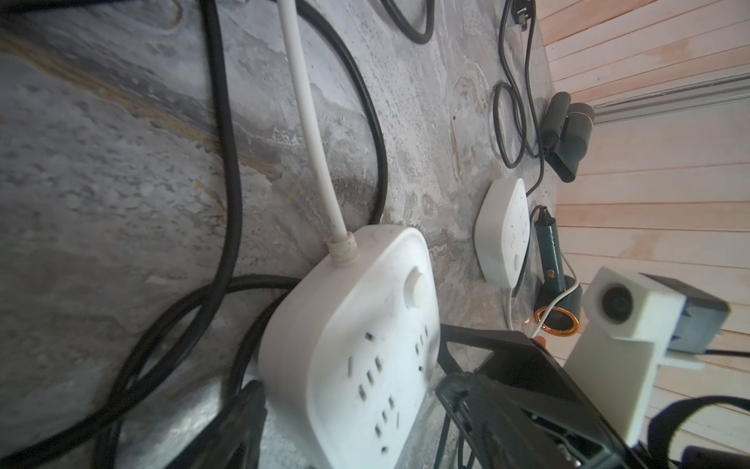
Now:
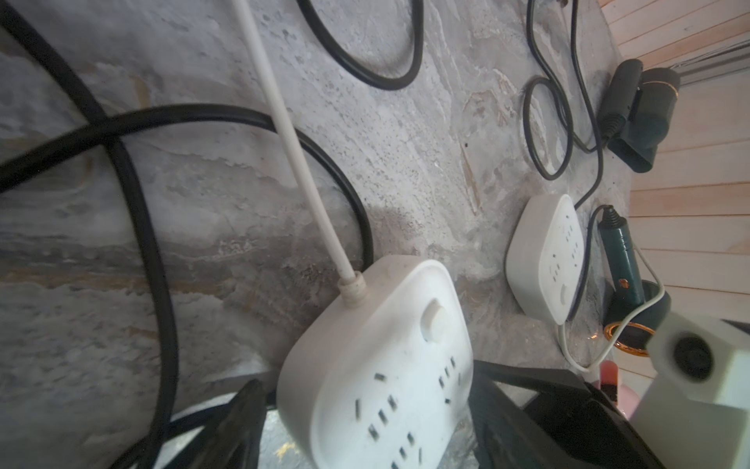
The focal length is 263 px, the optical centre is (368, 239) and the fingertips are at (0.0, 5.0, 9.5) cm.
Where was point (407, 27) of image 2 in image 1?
[420, 2]
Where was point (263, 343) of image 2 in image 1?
[298, 235]
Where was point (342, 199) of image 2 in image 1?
[366, 128]
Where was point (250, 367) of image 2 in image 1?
[287, 255]
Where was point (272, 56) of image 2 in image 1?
out of view
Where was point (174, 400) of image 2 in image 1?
[232, 273]
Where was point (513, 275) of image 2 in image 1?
[479, 241]
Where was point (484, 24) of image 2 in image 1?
[472, 22]
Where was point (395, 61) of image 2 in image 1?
[411, 25]
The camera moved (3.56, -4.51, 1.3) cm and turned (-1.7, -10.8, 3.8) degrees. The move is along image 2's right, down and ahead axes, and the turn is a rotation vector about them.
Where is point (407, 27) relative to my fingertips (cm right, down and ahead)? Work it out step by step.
Match in image 1: (420, 2)
Lens distortion: small
Without the rotation = (420, 2) rotated by (1.7, 10.8, -3.8) degrees = (459, -31)
Disparity in y = -31 - 27 = -58 px
Pixels from centre = -31 - 239 = -270 px
Depth = (focal length * move down - pixels from centre * move ahead) / disparity = (263 * (-4.51) - (-270) * 1.3) / (-58) = (-1186.13 - (-351)) / (-58) = -835.13 / (-58) = 14.4 cm
Right of the camera ≈ 2.2 cm
Down from the camera ≈ -10.9 cm
From the fingertips = (right, down, depth) - fingertips = (2.2, -10.9, 14.4) - (0.0, 5.0, 9.5) = (2.2, -15.9, 4.9) cm
Is that point where the fingertips would close? no
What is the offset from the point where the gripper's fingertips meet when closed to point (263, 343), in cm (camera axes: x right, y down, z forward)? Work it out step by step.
Match in image 1: (298, 235)
Lens distortion: small
Without the rotation = (298, 235) rotated by (1.7, 10.8, -3.8) degrees = (349, 230)
Disparity in y = 230 - 343 = -113 px
Pixels from centre = 230 - 239 = -9 px
Depth = (focal length * move down - pixels from centre * move ahead) / disparity = (263 * (-4.51) - (-9) * 1.3) / (-113) = (-1186.13 - (-11.7)) / (-113) = -1174.43 / (-113) = 10.4 cm
Right of the camera ≈ -4.2 cm
Down from the camera ≈ 3.8 cm
From the fingertips = (right, down, depth) - fingertips = (-4.2, 3.8, 10.4) - (0.0, 5.0, 9.5) = (-4.2, -1.2, 0.9) cm
Is that point where the fingertips would close? maybe
